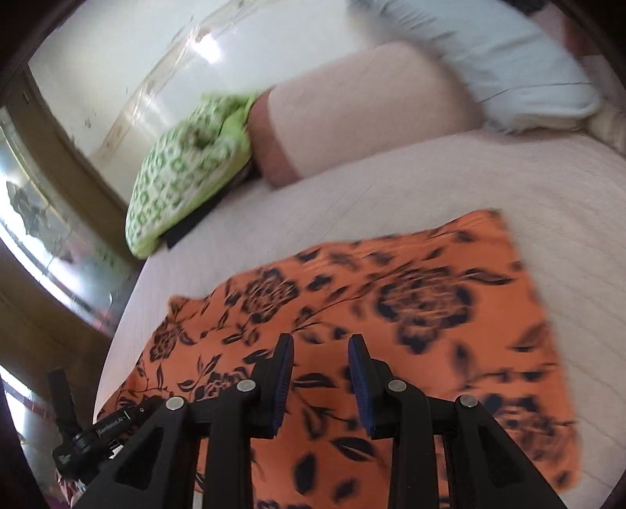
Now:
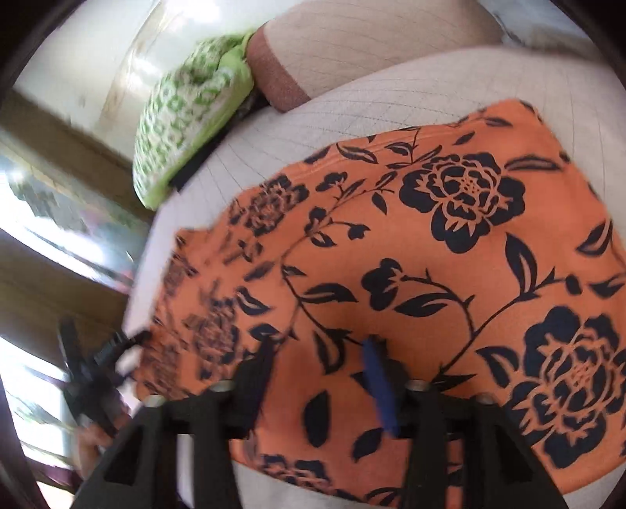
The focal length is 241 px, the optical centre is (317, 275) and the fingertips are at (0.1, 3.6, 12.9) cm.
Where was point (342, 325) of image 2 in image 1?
[325, 404]
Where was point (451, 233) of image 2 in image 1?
[412, 339]
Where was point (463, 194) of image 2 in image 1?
[425, 305]
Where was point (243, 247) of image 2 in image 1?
[241, 330]
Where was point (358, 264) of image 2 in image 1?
[339, 359]
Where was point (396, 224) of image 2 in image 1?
[371, 329]
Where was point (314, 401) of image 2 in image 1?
[302, 460]
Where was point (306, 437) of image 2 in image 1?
[295, 488]
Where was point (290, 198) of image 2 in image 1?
[284, 292]
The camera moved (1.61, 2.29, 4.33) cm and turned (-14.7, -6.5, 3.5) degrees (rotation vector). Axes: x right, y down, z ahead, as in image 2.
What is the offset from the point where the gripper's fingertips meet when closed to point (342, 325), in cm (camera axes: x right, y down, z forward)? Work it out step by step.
Match in image 1: (325, 404)
Lens distortion: too large to triangulate
Depth ≈ 12.9 cm
Right of the camera = (x - centre x) × depth / focal length = (342 - 317) × 12.9 / 241 = 1.3 cm
Down from the camera = (y - centre y) × depth / focal length = (325 - 275) × 12.9 / 241 = 2.7 cm
Offset = (right, down, depth) - fingertips = (1.3, 2.7, 12.9) - (0.1, 3.6, 12.9) = (1.2, -0.9, 0.0) cm
Between the fingers? yes
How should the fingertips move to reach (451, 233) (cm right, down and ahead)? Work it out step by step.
Match in image 1: (412, 339)
Lens distortion: too large to triangulate
Depth ≈ 11.3 cm
Right of the camera ≈ 7.2 cm
Down from the camera ≈ -2.2 cm
Offset = (right, down, depth) - fingertips = (7.2, -2.2, 11.3) - (0.1, 3.6, 12.9) = (7.1, -5.8, -1.6) cm
Between the fingers? no
